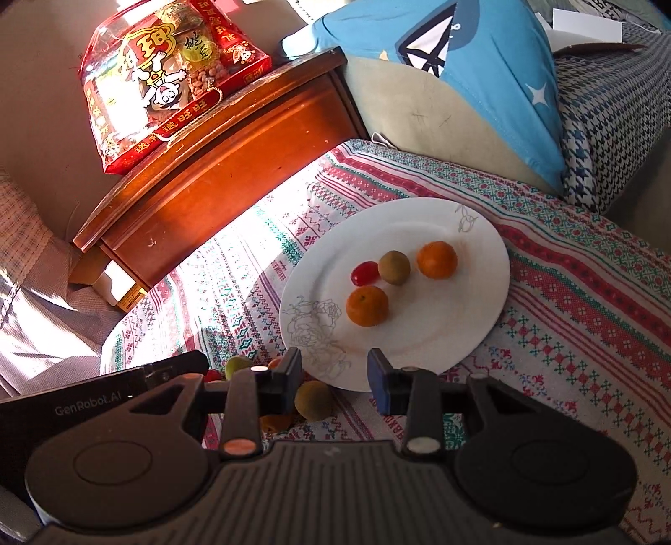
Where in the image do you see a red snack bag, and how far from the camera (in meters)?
(167,79), 0.433 meters

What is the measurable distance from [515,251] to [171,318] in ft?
1.350

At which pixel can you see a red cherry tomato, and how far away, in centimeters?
(365, 271), 26.5 centimeters

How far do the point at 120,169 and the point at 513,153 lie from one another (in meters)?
0.682

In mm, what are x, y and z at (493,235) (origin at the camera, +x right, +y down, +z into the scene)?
(133, -38, 230)

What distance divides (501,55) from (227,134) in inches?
13.96

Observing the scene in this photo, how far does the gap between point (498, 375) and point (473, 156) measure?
0.791 feet

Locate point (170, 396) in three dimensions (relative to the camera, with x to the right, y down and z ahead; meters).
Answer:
(-0.045, 0.032, 0.075)

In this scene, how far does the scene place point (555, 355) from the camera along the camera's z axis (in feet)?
0.522

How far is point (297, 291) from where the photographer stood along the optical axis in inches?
11.64

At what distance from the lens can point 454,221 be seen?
10.40 inches

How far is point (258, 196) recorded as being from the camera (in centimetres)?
45.8

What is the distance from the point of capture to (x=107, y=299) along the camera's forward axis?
531mm

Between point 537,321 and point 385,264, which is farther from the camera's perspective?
point 385,264

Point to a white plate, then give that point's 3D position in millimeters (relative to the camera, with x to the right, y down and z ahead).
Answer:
(474, 302), at (103, 15, 208)

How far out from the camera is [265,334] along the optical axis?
29.2cm

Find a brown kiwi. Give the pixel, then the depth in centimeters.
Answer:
(394, 267), 24.6 centimeters

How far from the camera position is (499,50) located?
0.173 meters

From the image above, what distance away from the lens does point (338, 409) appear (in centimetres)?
21.2

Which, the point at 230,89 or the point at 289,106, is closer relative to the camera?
the point at 289,106

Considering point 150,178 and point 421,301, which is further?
point 150,178
